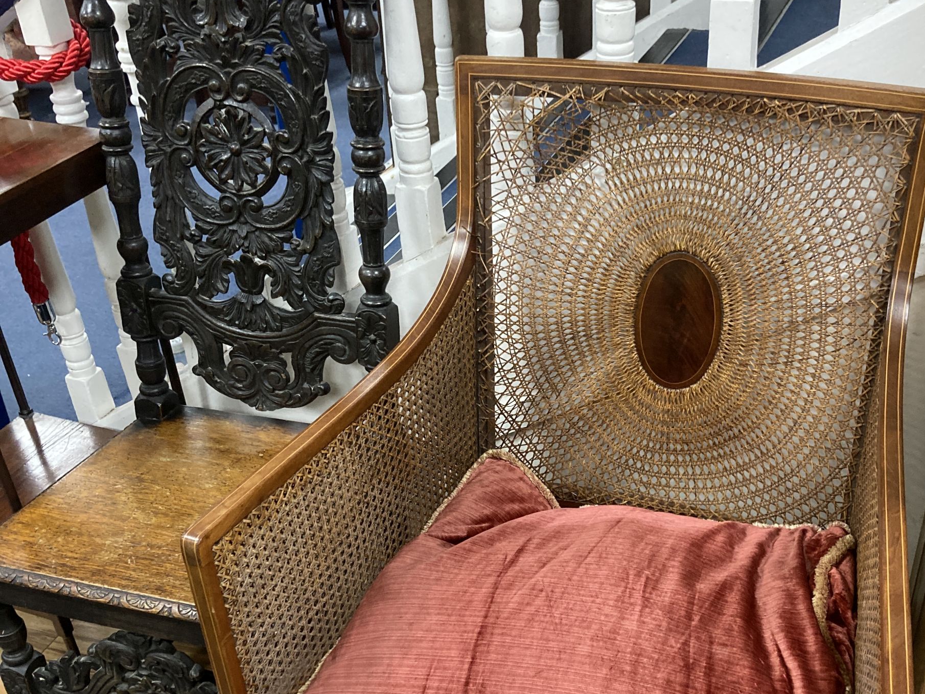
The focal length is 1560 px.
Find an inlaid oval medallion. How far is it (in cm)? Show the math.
Pixel: (677, 319)
Edge pixels: (673, 386), (681, 251)
Size in the image = √((681 − 673)² + (386 − 251)²) = 135 px
Physical size ≈ 14.6 cm
Depth = focal length × physical size ÷ size in the image = 1560 × 14.6 ÷ 135 = 168.7 cm
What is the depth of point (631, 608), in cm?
148.6
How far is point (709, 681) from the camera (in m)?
1.419
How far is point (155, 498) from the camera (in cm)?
181.1
